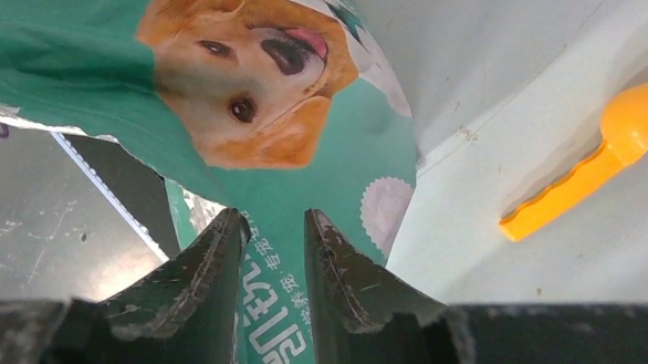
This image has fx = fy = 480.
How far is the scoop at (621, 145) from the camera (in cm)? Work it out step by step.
Physical span: about 4.4 cm
Edges: (601, 116), (634, 162)
Span in the image = sqrt((634 - 601)^2 + (162 - 116)^2) = 57 px
Distance from the camera = focal length * physical span / span in the image = 480 * 4.4 / 57 = 37.1 cm
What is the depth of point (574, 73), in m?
0.418
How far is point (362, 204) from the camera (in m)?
0.223
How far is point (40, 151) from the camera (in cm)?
55.3
